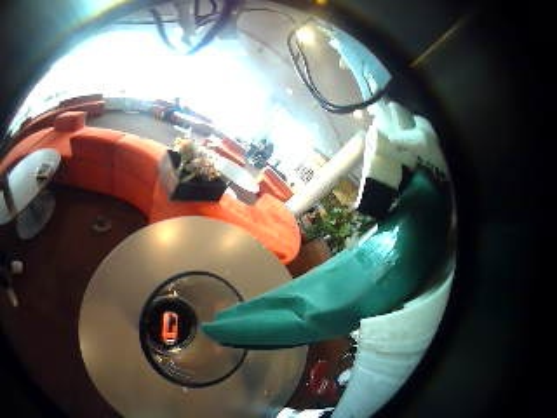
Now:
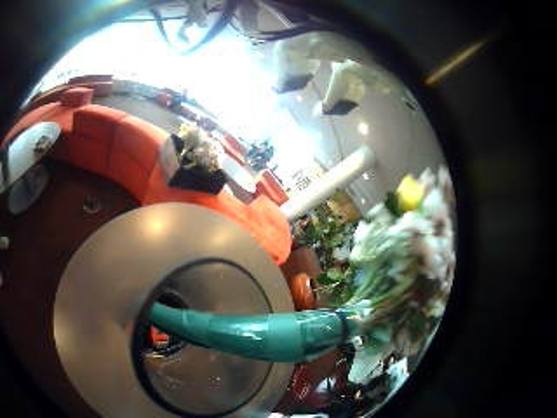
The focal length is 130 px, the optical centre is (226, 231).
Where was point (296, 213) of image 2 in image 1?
[303, 207]
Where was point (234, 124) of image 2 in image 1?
[229, 126]
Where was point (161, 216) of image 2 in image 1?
[165, 233]
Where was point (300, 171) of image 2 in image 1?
[302, 163]
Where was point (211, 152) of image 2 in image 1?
[208, 161]
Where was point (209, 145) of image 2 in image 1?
[205, 155]
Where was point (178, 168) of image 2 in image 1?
[177, 182]
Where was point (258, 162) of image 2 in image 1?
[259, 161]
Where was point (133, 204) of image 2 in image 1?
[140, 218]
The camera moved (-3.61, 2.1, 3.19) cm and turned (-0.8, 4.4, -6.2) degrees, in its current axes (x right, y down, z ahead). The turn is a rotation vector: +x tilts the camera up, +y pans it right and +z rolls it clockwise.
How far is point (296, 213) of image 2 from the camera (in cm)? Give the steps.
In image 1: (303, 207)
Lens distortion: too large to triangulate
Estimated depth ≈ 278.2 cm
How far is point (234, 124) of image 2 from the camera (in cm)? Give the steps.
In image 1: (229, 126)
Lens distortion: too large to triangulate
Estimated depth ≈ 410.5 cm
